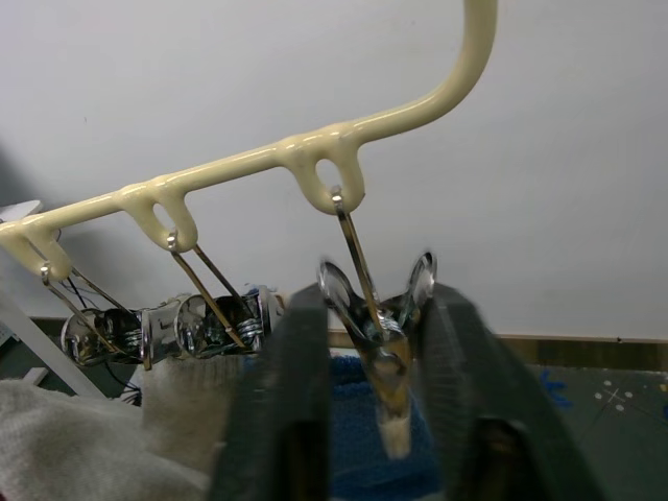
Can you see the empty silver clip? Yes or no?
Yes
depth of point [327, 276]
The camera is 9.8 cm from point [327, 276].
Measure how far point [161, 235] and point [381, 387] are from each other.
Roughly 8.2 cm in a straight line.
